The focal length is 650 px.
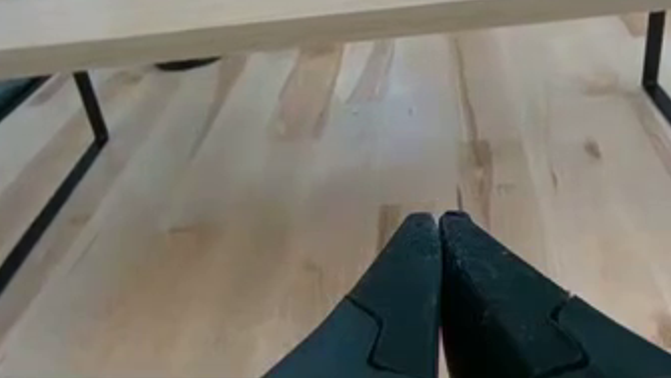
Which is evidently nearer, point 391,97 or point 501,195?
point 501,195

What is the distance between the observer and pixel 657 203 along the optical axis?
1.103 ft

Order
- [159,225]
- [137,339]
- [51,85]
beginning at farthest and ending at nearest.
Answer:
[51,85] > [159,225] > [137,339]

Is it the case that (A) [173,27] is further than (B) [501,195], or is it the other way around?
(B) [501,195]

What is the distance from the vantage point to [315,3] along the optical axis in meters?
0.233

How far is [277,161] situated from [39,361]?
179 millimetres

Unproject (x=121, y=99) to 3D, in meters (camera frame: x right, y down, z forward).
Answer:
(-0.176, -0.075, 0.551)

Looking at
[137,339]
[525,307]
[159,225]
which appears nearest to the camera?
[525,307]

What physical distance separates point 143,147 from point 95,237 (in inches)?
3.96

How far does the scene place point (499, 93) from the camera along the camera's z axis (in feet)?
1.507

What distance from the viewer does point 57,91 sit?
0.581 metres

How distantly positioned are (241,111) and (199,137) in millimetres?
43

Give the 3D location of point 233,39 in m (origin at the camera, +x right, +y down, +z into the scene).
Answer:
(-0.035, -0.053, 0.228)

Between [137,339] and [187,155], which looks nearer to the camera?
[137,339]

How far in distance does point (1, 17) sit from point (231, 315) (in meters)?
0.164

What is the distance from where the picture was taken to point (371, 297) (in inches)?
3.00

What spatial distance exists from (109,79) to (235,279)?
32.0 cm

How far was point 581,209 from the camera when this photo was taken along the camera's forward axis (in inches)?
13.52

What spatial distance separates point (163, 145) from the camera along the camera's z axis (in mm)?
473

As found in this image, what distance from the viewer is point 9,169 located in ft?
1.565

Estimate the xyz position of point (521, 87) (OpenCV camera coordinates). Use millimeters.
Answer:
(135, -74, 463)

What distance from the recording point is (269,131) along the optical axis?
0.467 m

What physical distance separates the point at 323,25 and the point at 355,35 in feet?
0.038
